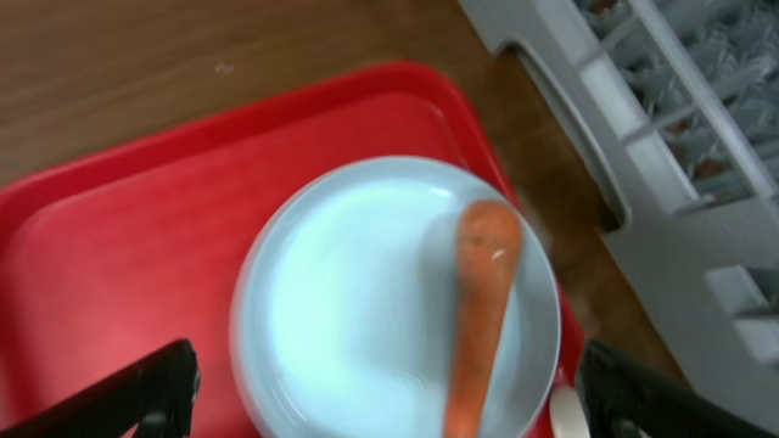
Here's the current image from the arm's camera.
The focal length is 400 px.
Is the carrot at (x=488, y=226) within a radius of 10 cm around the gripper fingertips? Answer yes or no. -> No
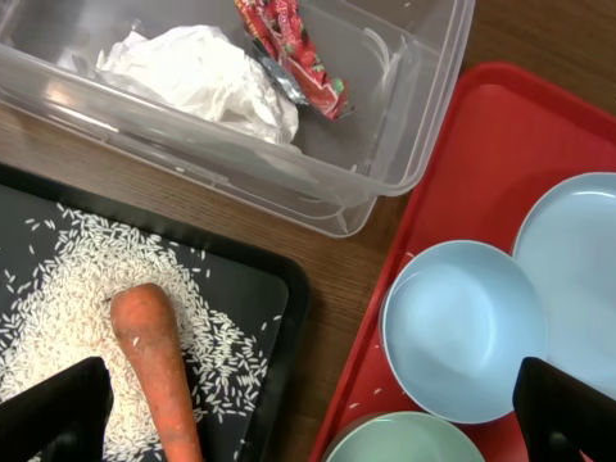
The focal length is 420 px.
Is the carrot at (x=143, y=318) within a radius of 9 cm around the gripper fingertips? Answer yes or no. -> No
